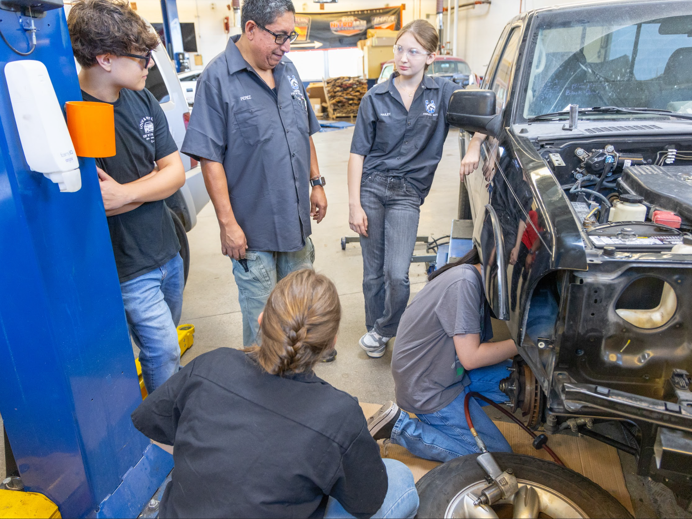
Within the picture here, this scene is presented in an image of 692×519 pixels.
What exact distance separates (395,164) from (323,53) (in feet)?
53.0

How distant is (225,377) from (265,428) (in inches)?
6.8

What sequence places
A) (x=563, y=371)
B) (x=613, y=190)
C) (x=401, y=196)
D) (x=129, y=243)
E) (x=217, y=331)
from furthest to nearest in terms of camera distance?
(x=217, y=331)
(x=401, y=196)
(x=613, y=190)
(x=129, y=243)
(x=563, y=371)

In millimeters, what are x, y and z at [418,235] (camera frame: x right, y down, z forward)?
(720, -237, 5200)

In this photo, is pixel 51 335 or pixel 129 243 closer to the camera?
pixel 51 335

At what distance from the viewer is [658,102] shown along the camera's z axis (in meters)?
2.68

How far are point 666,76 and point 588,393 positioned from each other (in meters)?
1.96

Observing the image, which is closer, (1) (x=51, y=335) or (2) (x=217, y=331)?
(1) (x=51, y=335)

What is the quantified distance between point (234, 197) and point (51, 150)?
3.94 ft

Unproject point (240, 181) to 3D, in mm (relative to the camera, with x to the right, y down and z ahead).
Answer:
(-502, -374, 2524)

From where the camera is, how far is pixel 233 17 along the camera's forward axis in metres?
16.9

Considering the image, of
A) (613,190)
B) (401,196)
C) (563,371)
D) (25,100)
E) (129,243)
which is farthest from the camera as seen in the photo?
(401,196)

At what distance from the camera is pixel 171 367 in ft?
7.21

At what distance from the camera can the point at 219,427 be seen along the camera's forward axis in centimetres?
128

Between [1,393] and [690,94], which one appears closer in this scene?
[1,393]

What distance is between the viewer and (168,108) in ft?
12.7

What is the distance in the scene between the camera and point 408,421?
2282 mm

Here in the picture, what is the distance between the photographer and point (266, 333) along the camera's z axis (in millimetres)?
1352

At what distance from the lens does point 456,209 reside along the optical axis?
6112 mm

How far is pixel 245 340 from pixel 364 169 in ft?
3.92

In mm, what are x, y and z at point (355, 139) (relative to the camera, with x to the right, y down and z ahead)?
(57, -696, 3060)

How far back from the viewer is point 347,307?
3947 millimetres

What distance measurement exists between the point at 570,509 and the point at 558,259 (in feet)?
3.04
